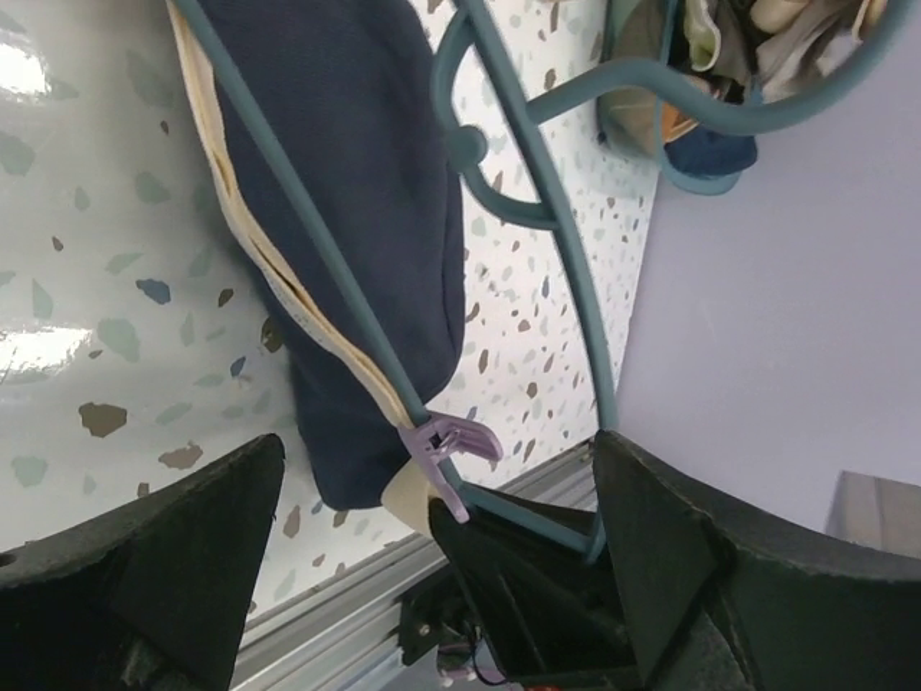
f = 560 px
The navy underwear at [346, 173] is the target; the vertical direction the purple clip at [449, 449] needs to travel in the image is up.
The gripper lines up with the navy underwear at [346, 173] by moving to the left.
